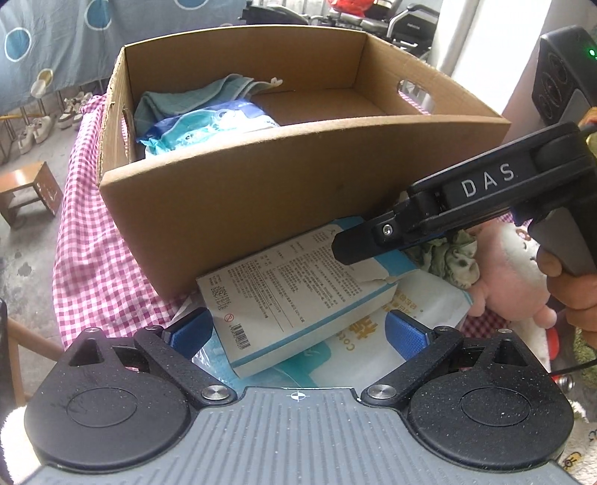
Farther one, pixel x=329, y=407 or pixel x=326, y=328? pixel x=326, y=328
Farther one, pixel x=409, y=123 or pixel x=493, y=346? pixel x=409, y=123
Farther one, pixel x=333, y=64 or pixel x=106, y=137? pixel x=333, y=64
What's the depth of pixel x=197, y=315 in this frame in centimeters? 12.5 centimetres
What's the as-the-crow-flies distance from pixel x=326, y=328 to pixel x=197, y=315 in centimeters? 7.0 centimetres
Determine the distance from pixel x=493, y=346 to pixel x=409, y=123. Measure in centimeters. 13.9 centimetres
